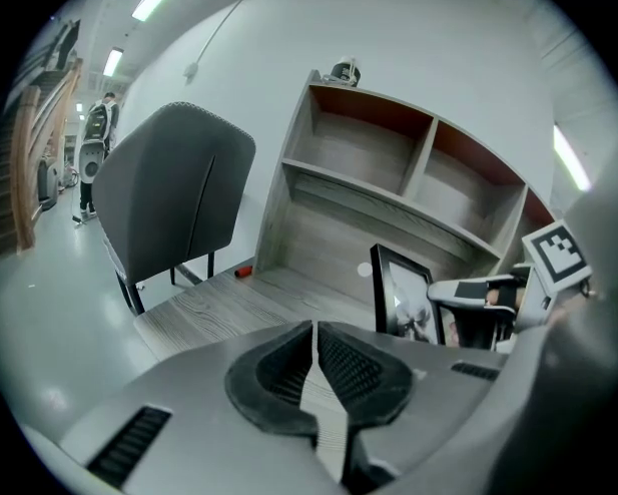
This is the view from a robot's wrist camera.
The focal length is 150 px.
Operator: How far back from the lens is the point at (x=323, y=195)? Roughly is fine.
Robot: I'd estimate 17 inches.
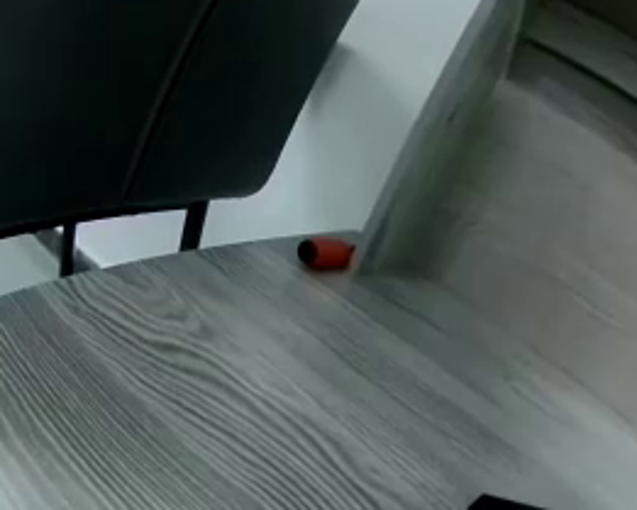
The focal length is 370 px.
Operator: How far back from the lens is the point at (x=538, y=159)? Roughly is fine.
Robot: I'd estimate 14 inches.
